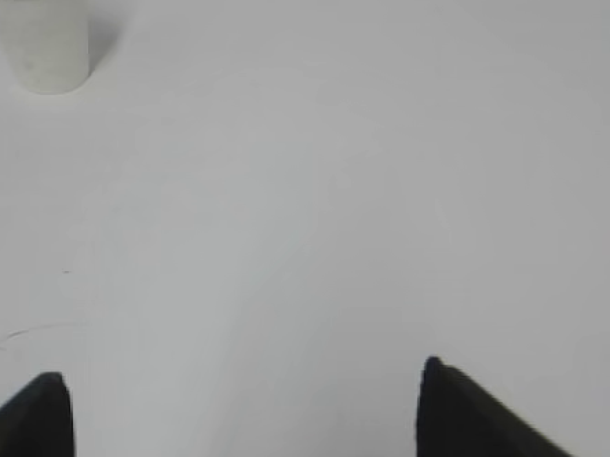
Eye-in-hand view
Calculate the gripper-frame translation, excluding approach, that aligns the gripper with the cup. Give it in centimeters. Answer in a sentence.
Slide 11.9 cm left and 5.2 cm up.
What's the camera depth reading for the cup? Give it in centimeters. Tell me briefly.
41.6 cm, roughly.
